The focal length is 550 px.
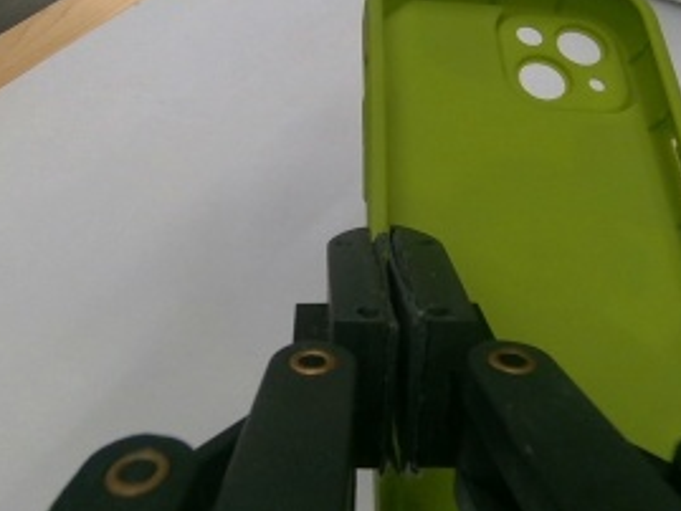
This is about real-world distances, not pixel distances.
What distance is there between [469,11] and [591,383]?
95mm

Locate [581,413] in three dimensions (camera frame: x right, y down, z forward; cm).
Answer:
(2.6, 1.7, 6.0)

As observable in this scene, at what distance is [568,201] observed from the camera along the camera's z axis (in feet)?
0.358

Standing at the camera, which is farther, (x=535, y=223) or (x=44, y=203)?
(x=44, y=203)

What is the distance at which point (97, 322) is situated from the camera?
0.232 metres

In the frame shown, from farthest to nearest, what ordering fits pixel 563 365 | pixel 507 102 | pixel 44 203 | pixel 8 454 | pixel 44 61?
pixel 44 61
pixel 44 203
pixel 8 454
pixel 507 102
pixel 563 365

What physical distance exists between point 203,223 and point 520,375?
210 millimetres

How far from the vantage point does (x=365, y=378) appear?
7.6 cm

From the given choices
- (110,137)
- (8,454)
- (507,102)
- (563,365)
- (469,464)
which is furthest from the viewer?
(110,137)

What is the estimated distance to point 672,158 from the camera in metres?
0.113

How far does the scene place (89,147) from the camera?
0.291 meters

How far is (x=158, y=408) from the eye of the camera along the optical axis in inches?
8.24

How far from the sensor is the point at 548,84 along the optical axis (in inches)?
5.15

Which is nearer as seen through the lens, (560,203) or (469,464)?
(469,464)

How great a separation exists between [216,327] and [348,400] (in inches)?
6.78

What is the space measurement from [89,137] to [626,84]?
0.264 metres

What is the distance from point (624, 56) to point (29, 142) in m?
0.294

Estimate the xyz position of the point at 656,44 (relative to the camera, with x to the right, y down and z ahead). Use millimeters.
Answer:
(73, -49, 127)

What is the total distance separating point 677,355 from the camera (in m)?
0.098

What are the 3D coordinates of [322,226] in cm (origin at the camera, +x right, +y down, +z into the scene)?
(-0.8, -1.3, 24.8)

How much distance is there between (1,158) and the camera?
0.294 m

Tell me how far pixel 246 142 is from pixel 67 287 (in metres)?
0.111

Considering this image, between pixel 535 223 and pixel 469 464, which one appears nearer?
pixel 469 464
